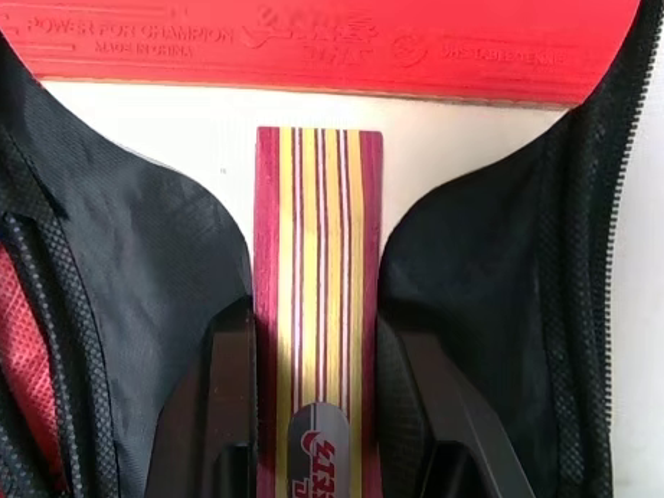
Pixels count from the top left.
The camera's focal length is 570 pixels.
### I'd like the distance from the camera to the ping-pong paddle near x=317, y=351. Write n/a for anything that's not in the picture.
121 mm

### distance from camera to the spot at pixel x=633, y=482?
131 mm

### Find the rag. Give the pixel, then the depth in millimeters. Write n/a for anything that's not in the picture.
n/a

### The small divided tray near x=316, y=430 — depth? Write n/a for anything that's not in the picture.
n/a

### What is the distance between the camera and the spot at pixel x=476, y=102?
130 mm

